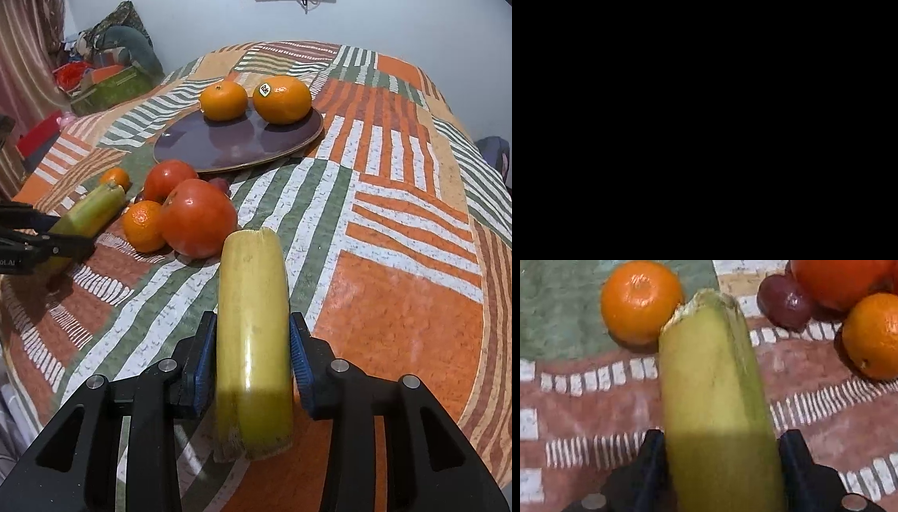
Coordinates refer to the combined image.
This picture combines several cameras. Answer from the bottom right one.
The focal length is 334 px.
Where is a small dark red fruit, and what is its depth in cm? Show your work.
Pixel: (787, 301)
Opposite edges: (762, 281), (806, 325)
Apparent size = √((806 - 762)² + (325 - 281)²) = 62 px
Physical size ≈ 2.8 cm
Distance = focal length × physical size / apparent size = 334 × 2.8 / 62 = 15.1 cm
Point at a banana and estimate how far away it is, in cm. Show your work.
Pixel: (718, 416)
Opposite edges: (668, 468), (777, 445)
Apparent size = √((777 - 668)² + (468 - 445)²) = 111 px
Physical size ≈ 3.5 cm
Distance = focal length × physical size / apparent size = 334 × 3.5 / 111 = 10.5 cm
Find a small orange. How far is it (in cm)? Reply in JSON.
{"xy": [884, 336], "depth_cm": 12.2}
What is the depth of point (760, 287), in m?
0.149
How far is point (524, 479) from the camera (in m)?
0.098
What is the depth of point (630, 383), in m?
0.128
